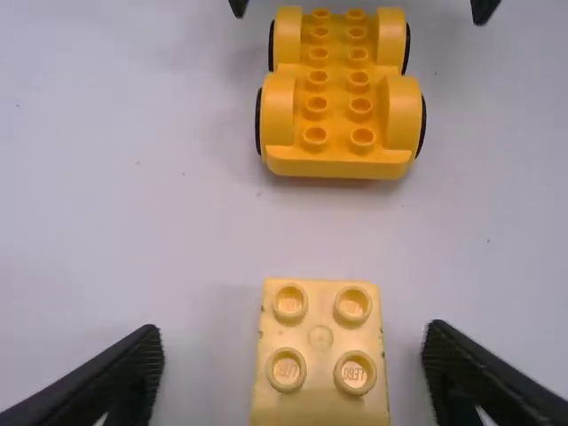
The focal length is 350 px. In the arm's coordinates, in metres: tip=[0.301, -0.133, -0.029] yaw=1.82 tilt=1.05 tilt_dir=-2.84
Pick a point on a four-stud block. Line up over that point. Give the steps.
Four-stud block: pixel (319, 337)
Spot straight below the gripper: (293, 342)
Error right in the image ~ 0.008 m
Error up in the image ~ -0.002 m
Image right, in the arm's axes = (cos(yaw), sin(yaw)) = (cos(1.82), sin(1.82)) = (-0.247, 0.969)
Image up, in the arm's axes = (-sin(yaw), cos(yaw)) = (-0.969, -0.247)
Move = error right * image right + error up * image up = 0.008 * (-0.247, 0.969) + (-0.002) * (-0.969, -0.247) = (0.000, 0.008) m
Target = tip + move = (0.301, -0.133) + (0.000, 0.008) = (0.301, -0.125) m
Length of the move = sqrt(0.000**2 + 0.008**2) = 0.008 m
Lined up to begin with (within 0.02 m)? 0.008 < 0.02, so yes
